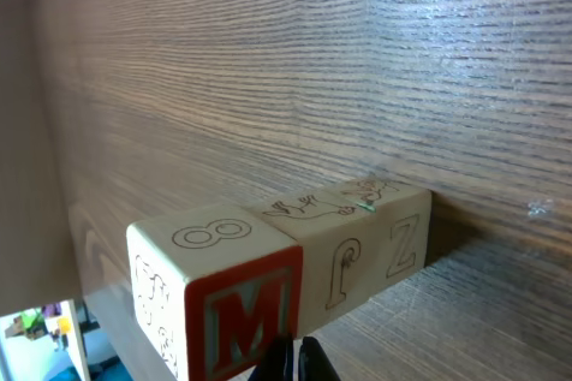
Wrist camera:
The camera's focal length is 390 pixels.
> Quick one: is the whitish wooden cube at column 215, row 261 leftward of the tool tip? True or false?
true
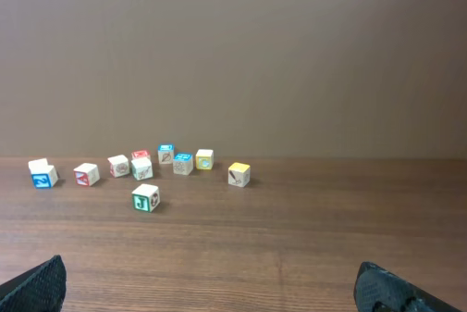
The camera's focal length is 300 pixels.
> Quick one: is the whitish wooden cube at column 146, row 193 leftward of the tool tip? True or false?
true
